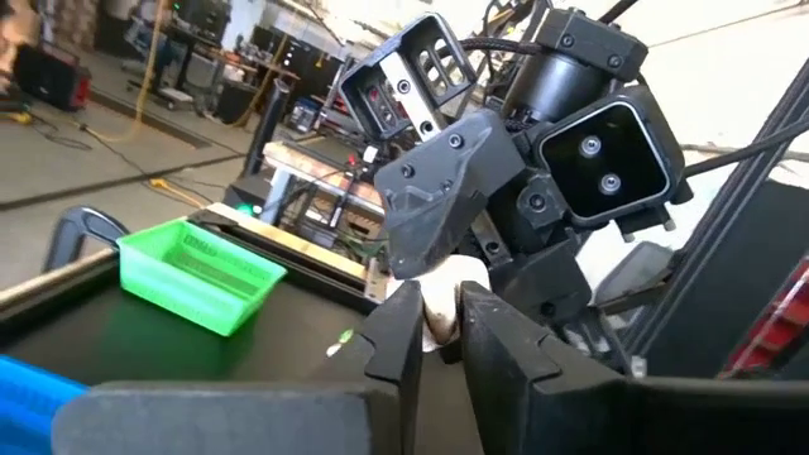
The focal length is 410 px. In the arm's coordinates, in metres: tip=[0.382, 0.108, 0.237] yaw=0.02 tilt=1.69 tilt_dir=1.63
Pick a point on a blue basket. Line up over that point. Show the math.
Blue basket: at (34, 392)
Spot straight below the gripper: (432, 328)
Error right in the image ≈ -0.181 m
Error up in the image ≈ 0.123 m, after correcting for the viewing angle (in raw pixels, the point is below the landing spot)
Image right, in the arm's axes = (cos(yaw), sin(yaw)) = (cos(0.02), sin(0.02)) = (1.000, 0.020)
Image up, in the arm's axes = (-sin(yaw), cos(yaw)) = (-0.020, 1.000)
Move = error right × image right + error up × image up = -0.181 × (1.000, 0.020) + 0.123 × (-0.020, 1.000) = (-0.183, 0.119) m
Target = tip + move = (0.382, 0.108) + (-0.183, 0.119) = (0.199, 0.227) m
Distance to move = √((-0.183)² + 0.119²) = 0.218 m
Lined up before the move (within 0.02 m)? 0.218 ≥ 0.02, so no
